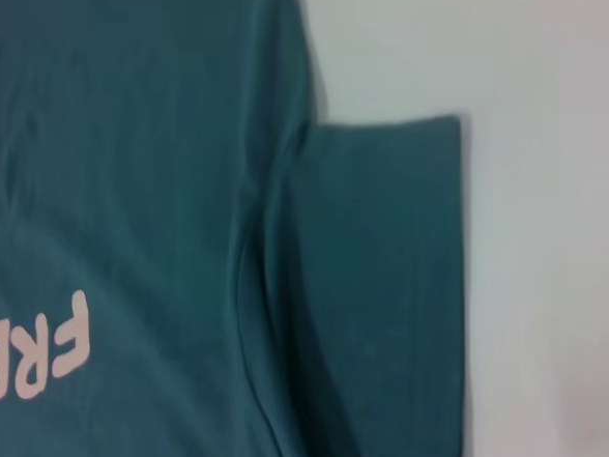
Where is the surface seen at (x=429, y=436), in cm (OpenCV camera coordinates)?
(4.9, 8.2, 25.0)

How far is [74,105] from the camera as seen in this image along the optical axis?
17.65 inches

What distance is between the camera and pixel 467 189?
26.9 centimetres

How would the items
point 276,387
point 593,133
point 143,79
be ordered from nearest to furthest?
point 593,133 < point 276,387 < point 143,79

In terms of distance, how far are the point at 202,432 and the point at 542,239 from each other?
0.592 ft

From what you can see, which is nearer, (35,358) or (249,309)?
(249,309)

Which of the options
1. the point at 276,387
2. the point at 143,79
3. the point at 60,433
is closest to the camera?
the point at 276,387

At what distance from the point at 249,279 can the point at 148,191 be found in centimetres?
10.4

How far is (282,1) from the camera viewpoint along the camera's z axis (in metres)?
0.362

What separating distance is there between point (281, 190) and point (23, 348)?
8.20 inches

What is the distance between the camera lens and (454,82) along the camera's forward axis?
0.287m

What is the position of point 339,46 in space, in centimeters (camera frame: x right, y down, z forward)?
(1.8, -9.6, 33.1)

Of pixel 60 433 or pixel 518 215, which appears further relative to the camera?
pixel 60 433

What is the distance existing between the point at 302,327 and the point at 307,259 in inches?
1.29

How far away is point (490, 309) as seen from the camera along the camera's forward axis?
25.0cm

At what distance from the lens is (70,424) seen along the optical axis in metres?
0.358

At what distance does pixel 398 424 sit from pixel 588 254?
10.0 cm

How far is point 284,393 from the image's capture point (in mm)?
285

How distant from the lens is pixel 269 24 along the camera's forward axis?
36.2 cm

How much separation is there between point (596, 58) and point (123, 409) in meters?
0.283

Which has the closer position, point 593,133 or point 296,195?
point 593,133

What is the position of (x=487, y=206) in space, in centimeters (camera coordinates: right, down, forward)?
(7.6, -0.9, 26.2)

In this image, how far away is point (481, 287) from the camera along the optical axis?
25.4cm
